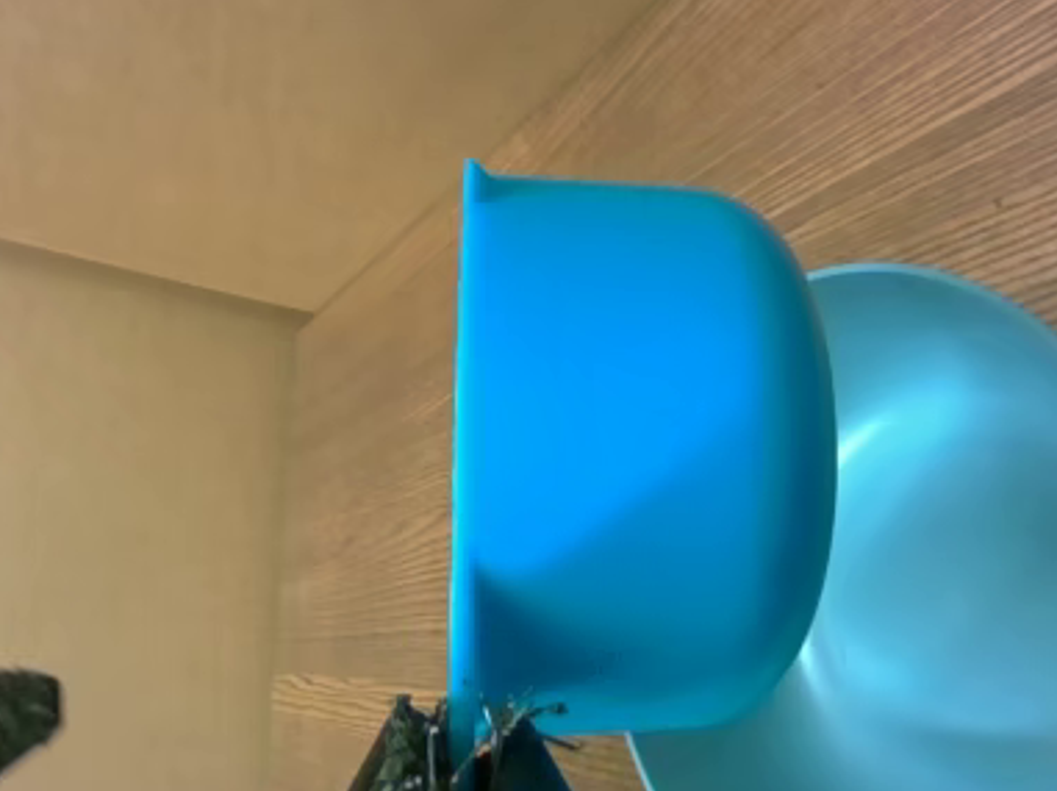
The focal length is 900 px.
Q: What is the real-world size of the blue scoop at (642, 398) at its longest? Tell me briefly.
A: Approximately 0.067 m.
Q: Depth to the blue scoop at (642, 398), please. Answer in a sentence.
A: It's roughly 0.098 m from the lens.
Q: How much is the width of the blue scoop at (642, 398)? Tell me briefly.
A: Maybe 0.042 m.
